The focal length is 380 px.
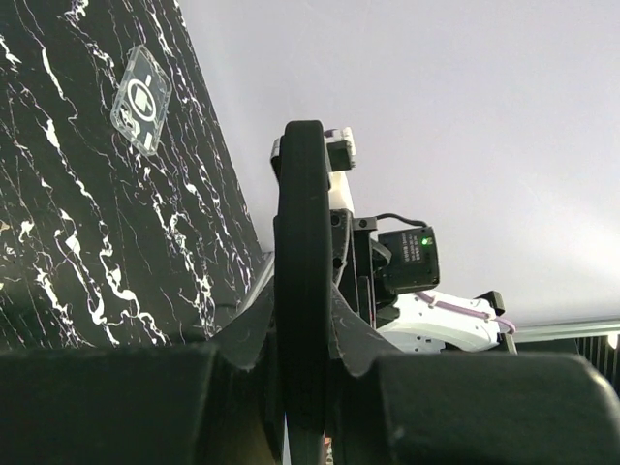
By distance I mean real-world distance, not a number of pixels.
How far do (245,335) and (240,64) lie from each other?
752 mm

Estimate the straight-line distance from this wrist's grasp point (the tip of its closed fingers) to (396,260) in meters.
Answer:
0.21

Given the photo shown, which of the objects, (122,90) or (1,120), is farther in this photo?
(122,90)

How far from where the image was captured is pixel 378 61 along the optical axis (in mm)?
700

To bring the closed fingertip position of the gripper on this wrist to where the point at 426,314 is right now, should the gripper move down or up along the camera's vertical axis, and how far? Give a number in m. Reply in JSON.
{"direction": "down", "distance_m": 0.073}

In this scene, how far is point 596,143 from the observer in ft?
2.28

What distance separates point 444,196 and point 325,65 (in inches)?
13.96

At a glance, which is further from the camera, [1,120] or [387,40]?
[387,40]

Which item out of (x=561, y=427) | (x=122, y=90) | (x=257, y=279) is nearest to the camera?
(x=561, y=427)

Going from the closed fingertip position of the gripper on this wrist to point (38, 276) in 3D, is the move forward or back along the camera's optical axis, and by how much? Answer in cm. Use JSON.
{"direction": "forward", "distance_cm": 18.1}

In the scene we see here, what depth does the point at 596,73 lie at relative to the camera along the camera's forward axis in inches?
25.48

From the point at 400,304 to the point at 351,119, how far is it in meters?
0.45

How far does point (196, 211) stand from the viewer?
0.60 meters

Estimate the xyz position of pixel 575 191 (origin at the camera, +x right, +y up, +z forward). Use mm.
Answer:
(523, 88, 739)

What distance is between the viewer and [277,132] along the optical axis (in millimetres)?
783

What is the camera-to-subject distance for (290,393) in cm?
9.8

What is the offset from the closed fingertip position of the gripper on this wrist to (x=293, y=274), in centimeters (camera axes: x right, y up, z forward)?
(-0.2, 1.0, -6.1)

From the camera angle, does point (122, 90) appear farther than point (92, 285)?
Yes

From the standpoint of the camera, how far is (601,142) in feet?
2.27

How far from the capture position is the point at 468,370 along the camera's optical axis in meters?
0.03

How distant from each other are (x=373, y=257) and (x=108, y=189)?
12.15 inches

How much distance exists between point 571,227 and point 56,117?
890 mm

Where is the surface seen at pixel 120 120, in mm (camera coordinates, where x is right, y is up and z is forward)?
(-236, 143, 463)

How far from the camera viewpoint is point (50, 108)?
14.57 inches

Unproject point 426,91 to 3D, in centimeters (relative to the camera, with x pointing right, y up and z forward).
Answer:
(21.7, 27.2, 70.8)

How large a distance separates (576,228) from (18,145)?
920 mm

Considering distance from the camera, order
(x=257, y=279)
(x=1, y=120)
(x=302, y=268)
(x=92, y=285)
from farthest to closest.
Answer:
(x=257, y=279)
(x=92, y=285)
(x=1, y=120)
(x=302, y=268)
